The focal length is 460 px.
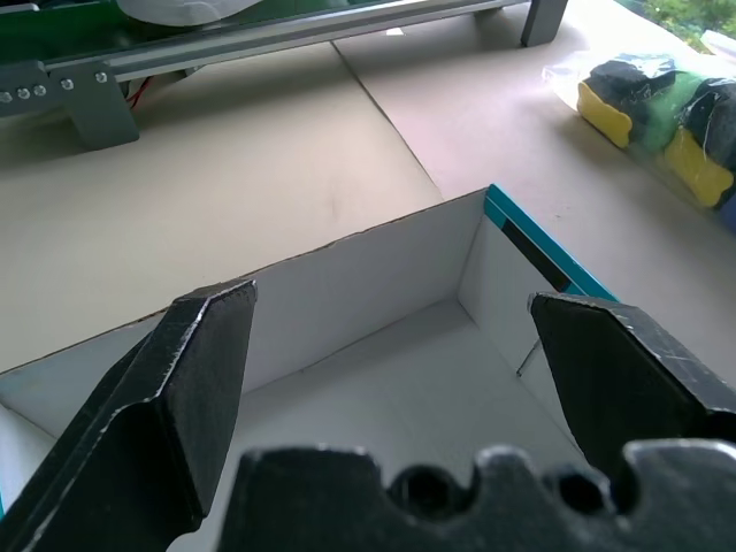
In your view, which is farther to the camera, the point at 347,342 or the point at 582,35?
the point at 582,35

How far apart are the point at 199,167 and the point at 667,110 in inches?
14.72

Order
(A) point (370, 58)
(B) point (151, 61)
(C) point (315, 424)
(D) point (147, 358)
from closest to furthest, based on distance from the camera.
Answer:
(D) point (147, 358) < (C) point (315, 424) < (B) point (151, 61) < (A) point (370, 58)

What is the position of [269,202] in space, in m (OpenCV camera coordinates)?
(-0.071, -0.054, 0.342)

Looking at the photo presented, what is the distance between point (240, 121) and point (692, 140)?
36.6 cm

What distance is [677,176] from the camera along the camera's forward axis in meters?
0.366

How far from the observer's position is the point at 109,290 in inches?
11.27

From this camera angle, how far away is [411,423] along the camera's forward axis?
0.803 feet

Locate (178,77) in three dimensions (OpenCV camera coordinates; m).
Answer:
(-0.179, -0.190, 0.436)

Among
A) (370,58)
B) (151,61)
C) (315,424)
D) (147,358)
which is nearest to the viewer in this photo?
(147,358)

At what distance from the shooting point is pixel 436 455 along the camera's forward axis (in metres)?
0.234

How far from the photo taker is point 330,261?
0.678 feet

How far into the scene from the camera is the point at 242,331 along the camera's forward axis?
9.4cm

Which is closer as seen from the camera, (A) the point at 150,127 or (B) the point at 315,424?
(B) the point at 315,424

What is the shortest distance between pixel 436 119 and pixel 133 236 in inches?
10.81

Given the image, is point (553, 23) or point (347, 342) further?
point (553, 23)

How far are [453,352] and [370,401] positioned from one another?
0.059 metres

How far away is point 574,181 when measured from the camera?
37.4cm

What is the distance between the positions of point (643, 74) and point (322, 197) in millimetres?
280

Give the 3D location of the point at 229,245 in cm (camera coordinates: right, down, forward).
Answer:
(-9.3, -2.0, 31.4)

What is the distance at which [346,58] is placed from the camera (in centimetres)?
47.4

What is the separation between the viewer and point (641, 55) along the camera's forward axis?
0.387 m

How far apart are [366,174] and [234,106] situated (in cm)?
14.8
